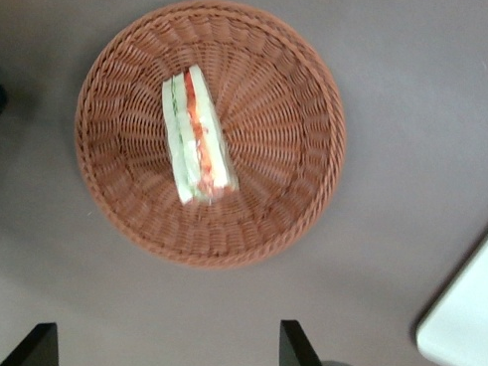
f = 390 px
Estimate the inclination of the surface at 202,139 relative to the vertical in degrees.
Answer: 50 deg
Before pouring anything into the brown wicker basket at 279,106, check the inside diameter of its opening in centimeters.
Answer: 28 centimeters
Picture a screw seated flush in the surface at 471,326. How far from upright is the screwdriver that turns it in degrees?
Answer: 1 deg
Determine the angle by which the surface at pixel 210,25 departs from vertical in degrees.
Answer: 34 deg
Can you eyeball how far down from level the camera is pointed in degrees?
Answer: 73 deg
